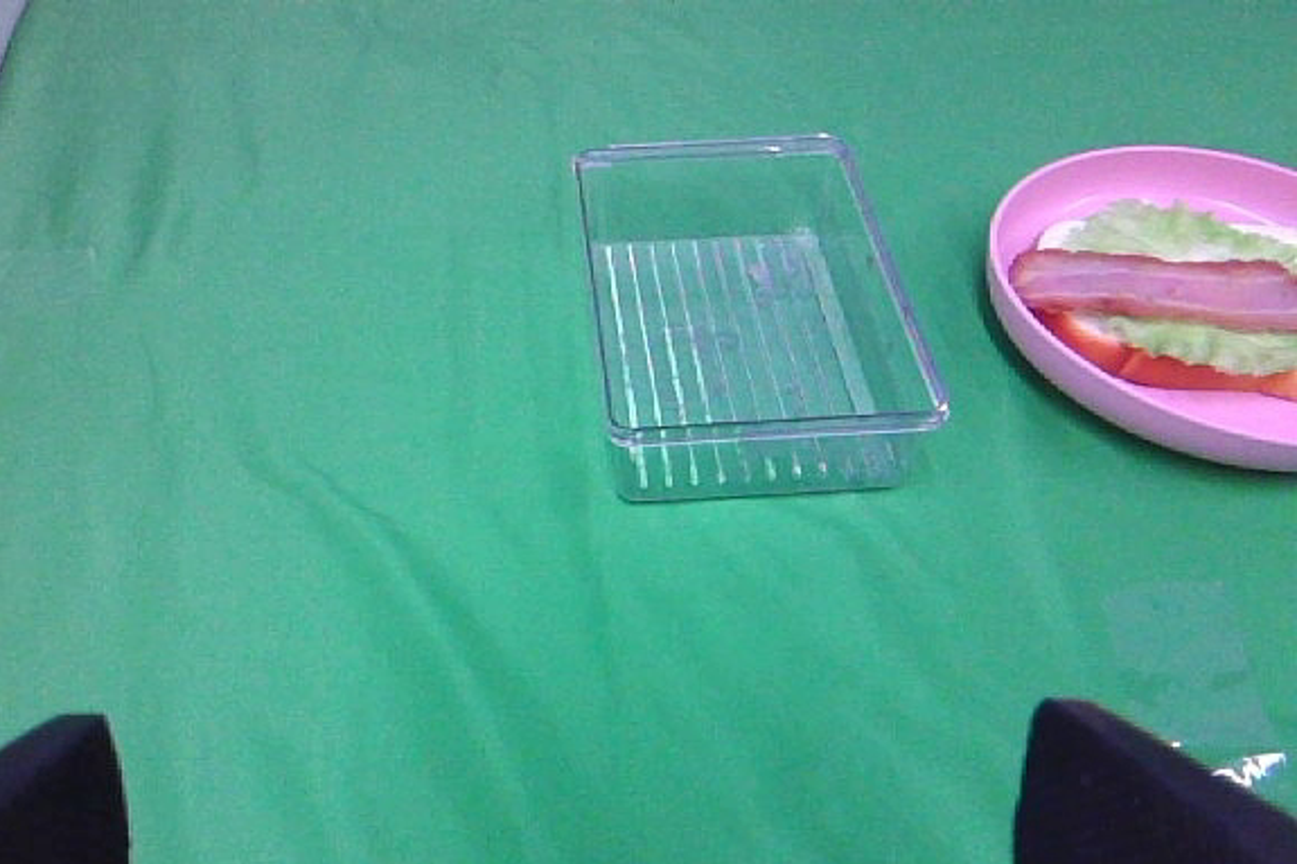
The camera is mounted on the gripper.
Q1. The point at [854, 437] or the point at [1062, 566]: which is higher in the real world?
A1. The point at [854, 437] is higher.

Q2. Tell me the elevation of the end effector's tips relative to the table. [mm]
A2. The tips are 246 mm up.

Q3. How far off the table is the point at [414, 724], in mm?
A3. Its height is 0 mm.

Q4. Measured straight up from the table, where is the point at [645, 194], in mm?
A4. It's 25 mm up.

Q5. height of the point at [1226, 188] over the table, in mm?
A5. Its height is 21 mm.

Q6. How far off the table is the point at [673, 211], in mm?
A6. Its height is 16 mm.

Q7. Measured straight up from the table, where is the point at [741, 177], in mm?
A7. It's 33 mm up.

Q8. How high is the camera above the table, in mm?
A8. The camera is at 359 mm.

